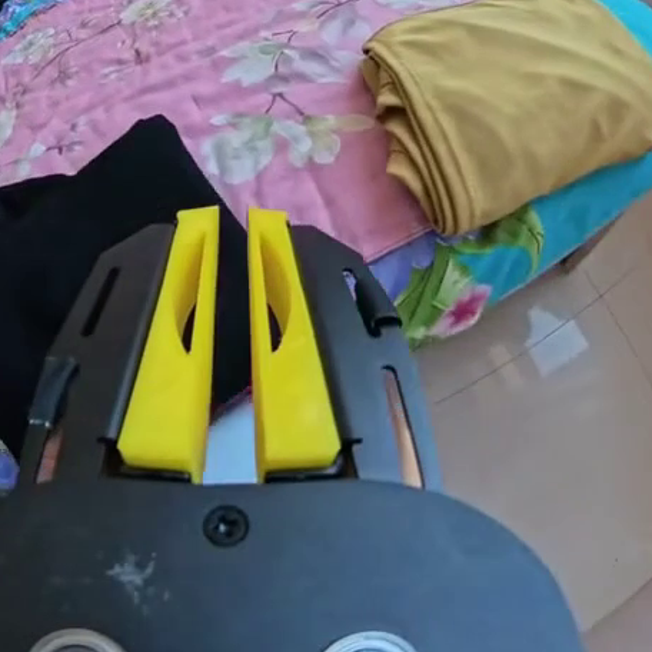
How much distance separates the camera from the surface at 361,225? -> 12.0 inches.
Checking: how far is the surface at 117,57 from my camera right now? -> 16.3 inches.
Could you estimate how far the surface at 452,79 is from the camera? -> 10.8 inches.
How far are the surface at 117,57 and the surface at 393,552 from each other? -> 23.9 inches.
Where along the depth axis is the surface at 336,178, counting from the camera? -> 12.4 inches.
Which is nearer to the camera, would you say: the surface at 393,552 or the surface at 186,82? -> The surface at 393,552.
What's the camera's distance to the surface at 136,49? -> 16.3 inches.
